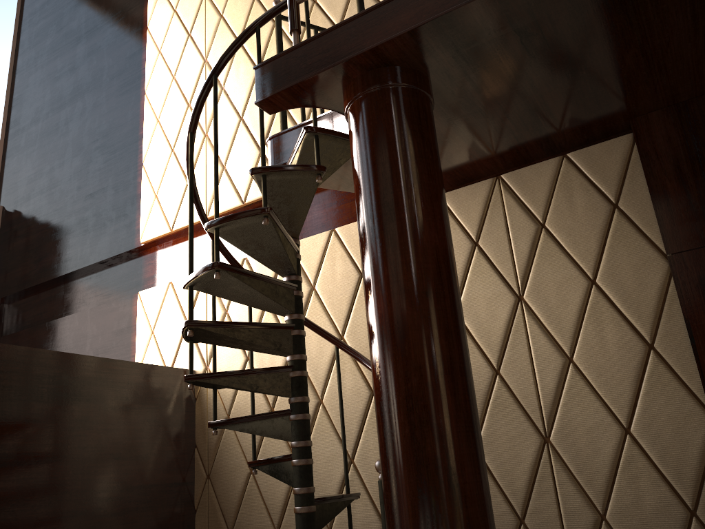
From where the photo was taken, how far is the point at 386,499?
1741mm

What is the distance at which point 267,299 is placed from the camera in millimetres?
2407

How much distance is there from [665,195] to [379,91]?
1229 mm

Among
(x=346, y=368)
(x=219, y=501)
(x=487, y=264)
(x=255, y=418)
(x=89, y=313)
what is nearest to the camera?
(x=255, y=418)

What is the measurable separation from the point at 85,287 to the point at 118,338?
676 mm

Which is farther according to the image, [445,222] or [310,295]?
[310,295]

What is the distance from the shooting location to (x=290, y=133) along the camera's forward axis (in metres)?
2.69

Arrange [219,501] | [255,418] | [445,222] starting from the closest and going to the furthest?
1. [445,222]
2. [255,418]
3. [219,501]

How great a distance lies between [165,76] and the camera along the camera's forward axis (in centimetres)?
435

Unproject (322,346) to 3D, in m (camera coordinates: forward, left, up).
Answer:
(3.08, 0.15, -0.41)

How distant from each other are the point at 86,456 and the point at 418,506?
1.81 m

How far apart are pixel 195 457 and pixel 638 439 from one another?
2234 millimetres

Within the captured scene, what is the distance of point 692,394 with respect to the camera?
2203 mm

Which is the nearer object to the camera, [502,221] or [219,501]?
[502,221]

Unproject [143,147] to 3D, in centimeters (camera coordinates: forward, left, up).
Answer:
(428, 146, 82)

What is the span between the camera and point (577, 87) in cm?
231

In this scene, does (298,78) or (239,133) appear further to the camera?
(239,133)

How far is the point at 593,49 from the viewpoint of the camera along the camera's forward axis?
210cm

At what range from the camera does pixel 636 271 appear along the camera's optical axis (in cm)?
240

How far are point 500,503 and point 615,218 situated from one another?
1239 mm

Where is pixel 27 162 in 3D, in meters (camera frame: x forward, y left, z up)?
(5.14, 2.74, 0.86)

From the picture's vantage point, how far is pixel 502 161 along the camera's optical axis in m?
2.81

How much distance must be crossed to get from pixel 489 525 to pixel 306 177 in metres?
1.34
